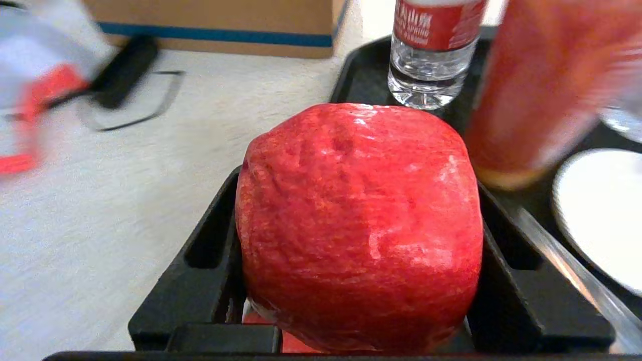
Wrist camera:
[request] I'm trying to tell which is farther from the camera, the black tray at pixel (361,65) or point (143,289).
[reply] That would be the black tray at pixel (361,65).
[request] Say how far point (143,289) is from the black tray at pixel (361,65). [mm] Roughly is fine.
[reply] Roughly 274mm.
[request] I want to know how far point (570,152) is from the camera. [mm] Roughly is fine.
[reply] About 245mm.
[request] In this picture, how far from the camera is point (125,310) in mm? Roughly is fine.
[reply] It's about 227mm away.
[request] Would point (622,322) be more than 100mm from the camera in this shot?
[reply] yes
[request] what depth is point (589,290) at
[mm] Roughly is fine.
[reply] That's 187mm.
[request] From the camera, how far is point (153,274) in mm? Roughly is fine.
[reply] I'd estimate 237mm.
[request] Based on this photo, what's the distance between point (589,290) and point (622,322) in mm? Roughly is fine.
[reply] About 20mm.
